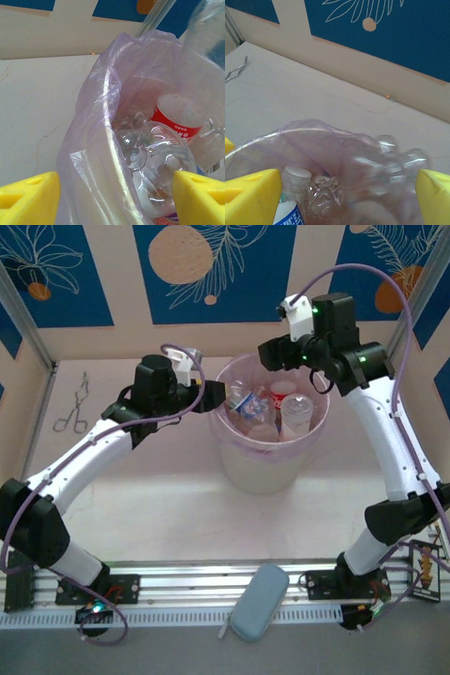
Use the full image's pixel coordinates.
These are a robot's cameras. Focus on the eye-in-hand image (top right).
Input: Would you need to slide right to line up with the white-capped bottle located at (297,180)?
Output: nope
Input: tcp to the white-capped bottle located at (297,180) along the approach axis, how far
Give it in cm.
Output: Close to 10.0 cm.
